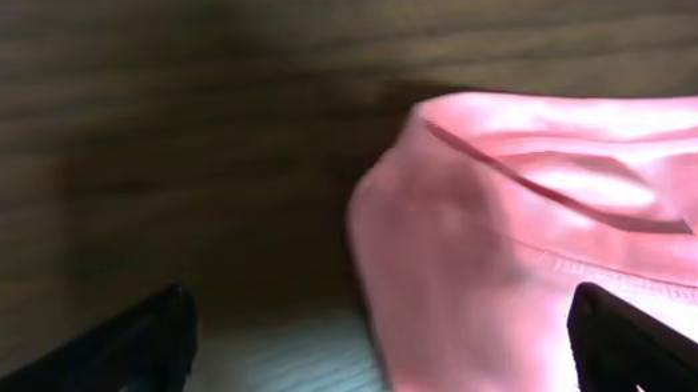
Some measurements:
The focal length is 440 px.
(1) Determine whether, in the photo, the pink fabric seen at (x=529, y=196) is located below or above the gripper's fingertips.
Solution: Above
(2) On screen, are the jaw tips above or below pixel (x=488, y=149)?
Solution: Below
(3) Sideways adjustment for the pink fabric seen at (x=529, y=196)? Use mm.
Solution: Right by 53mm
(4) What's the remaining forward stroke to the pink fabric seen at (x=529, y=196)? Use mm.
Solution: 56mm
